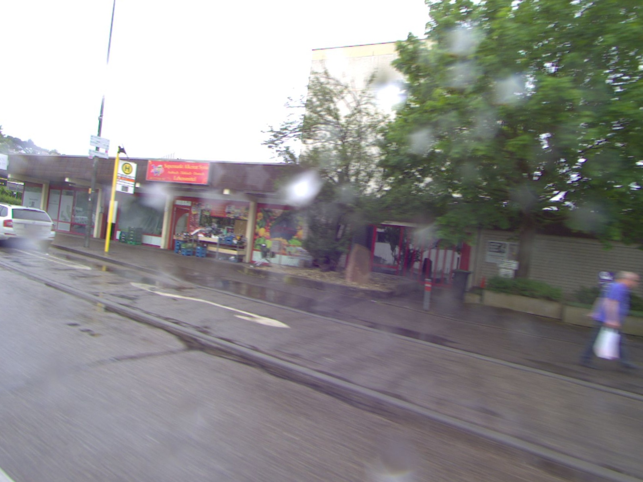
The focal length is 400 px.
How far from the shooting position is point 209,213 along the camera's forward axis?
19.3 metres

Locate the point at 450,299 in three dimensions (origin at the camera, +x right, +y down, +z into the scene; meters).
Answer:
(4.64, 2.05, 14.33)

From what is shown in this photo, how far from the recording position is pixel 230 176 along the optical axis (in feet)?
53.2

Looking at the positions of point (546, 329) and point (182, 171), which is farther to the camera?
point (182, 171)

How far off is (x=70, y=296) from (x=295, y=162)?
771cm

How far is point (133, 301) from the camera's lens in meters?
7.89

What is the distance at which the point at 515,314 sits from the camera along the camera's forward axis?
12.4m

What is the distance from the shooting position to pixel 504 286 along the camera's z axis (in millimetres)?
13047

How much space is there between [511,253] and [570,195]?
26.5ft

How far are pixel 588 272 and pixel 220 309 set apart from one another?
53.4 feet

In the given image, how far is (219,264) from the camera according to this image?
626 inches

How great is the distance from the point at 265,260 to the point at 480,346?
10.1 metres

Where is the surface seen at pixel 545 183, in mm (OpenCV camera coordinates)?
(5681, -1403, 10239)

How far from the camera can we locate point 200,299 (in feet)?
29.6

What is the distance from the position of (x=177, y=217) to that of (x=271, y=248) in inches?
272

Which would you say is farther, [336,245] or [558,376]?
[558,376]

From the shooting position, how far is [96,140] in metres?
15.8

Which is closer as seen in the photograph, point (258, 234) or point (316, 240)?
point (316, 240)

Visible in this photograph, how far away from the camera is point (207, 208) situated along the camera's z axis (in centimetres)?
1938

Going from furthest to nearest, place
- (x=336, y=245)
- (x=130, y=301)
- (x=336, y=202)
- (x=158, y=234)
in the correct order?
(x=158, y=234), (x=336, y=245), (x=336, y=202), (x=130, y=301)

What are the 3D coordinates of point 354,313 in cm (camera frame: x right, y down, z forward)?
(79, 171, 961)

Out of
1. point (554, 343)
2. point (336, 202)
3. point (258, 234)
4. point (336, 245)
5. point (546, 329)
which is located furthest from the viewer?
point (258, 234)

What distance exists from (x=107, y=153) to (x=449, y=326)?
14651mm
